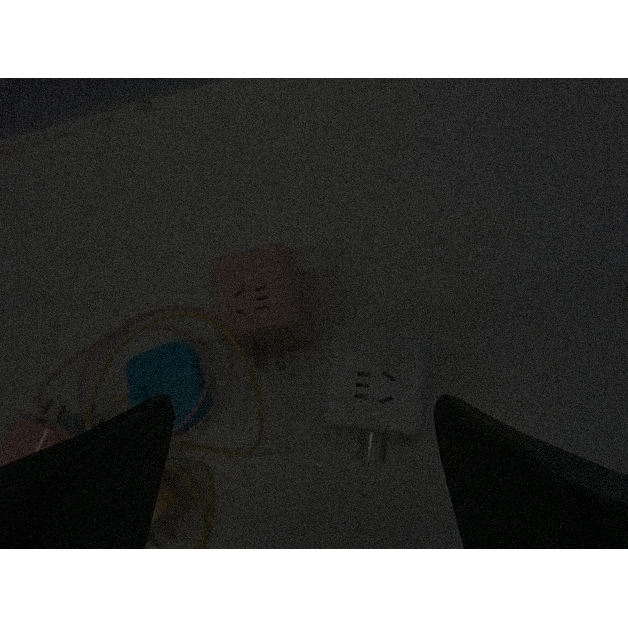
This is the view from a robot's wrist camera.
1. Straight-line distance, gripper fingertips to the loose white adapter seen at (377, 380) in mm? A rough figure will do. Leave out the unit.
118
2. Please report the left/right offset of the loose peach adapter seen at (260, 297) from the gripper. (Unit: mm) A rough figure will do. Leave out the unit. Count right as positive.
-28
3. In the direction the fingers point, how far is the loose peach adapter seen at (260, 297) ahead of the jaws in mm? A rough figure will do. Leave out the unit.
129
